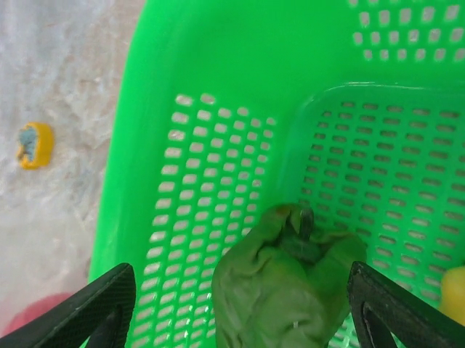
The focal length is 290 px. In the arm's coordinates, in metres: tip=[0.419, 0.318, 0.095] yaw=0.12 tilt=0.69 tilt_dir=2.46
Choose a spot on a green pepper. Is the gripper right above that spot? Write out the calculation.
Green pepper: pixel (280, 282)
Going straight down, the gripper lands at: (265, 263)
Error right in the picture ≈ 0.007 m
Error up in the picture ≈ -0.006 m
Picture right, in the arm's axes = (cos(yaw), sin(yaw)) = (cos(0.12), sin(0.12)) = (0.993, 0.120)
Picture up, in the arm's axes = (-sin(yaw), cos(yaw)) = (-0.120, 0.993)
Move = error right × picture right + error up × picture up = 0.007 × (0.993, 0.120) + (-0.006) × (-0.120, 0.993) = (0.008, -0.005) m
New position = tip + move = (0.419, 0.318) + (0.008, -0.005) = (0.427, 0.313) m
Length of the move = √(0.008² + (-0.005)²) = 0.009 m
Lined up (within 0.02 m)? 0.009 < 0.02, so yes
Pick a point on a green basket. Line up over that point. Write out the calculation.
Green basket: pixel (259, 104)
Going straight down, the gripper lands at: (265, 263)
Error right in the picture ≈ -0.017 m
Error up in the picture ≈ 0.071 m
Picture right, in the arm's axes = (cos(yaw), sin(yaw)) = (cos(0.12), sin(0.12)) = (0.993, 0.120)
Picture up, in the arm's axes = (-sin(yaw), cos(yaw)) = (-0.120, 0.993)
Move = error right × picture right + error up × picture up = -0.017 × (0.993, 0.120) + 0.071 × (-0.120, 0.993) = (-0.025, 0.068) m
New position = tip + move = (0.419, 0.318) + (-0.025, 0.068) = (0.394, 0.386) m
Length of the move = √((-0.025)² + 0.068²) = 0.072 m
Lined up already (within 0.02 m)? 0.072 ≥ 0.02, so no
